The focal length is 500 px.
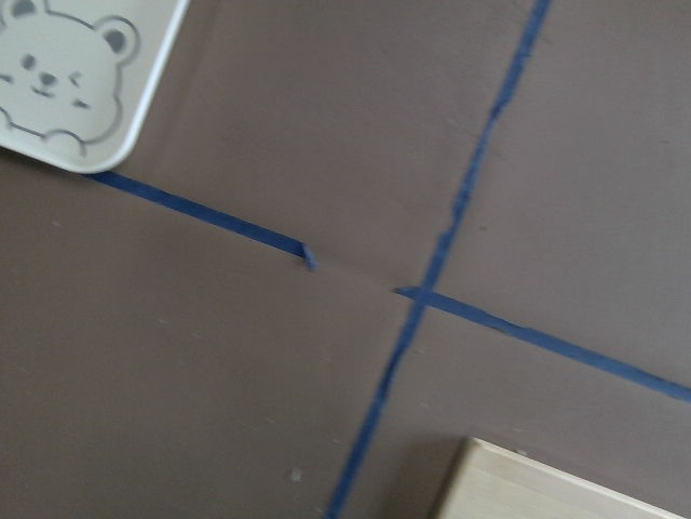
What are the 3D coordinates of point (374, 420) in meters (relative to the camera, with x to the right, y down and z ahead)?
(0.019, 0.113, 0.349)

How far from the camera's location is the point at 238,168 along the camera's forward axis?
0.35 metres

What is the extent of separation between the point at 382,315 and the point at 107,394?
0.20 meters

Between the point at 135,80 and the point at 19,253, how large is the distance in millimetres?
143

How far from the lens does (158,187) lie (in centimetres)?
34.5

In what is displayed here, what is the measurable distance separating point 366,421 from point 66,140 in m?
0.28

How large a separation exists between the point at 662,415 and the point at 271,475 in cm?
28.0

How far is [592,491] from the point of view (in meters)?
0.35

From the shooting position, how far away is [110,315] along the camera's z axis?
34.5cm

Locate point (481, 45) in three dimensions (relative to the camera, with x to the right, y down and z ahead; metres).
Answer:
(0.094, -0.148, 0.349)

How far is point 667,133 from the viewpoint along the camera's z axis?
35.2 centimetres

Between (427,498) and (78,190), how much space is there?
322 mm

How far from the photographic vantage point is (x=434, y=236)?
350mm

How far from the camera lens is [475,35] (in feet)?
1.15

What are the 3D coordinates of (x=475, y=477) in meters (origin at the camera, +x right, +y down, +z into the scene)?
(0.089, 0.152, 0.347)

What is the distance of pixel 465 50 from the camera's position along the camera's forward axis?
13.73 inches

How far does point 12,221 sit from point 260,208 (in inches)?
6.70

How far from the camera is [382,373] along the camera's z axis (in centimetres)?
35.0
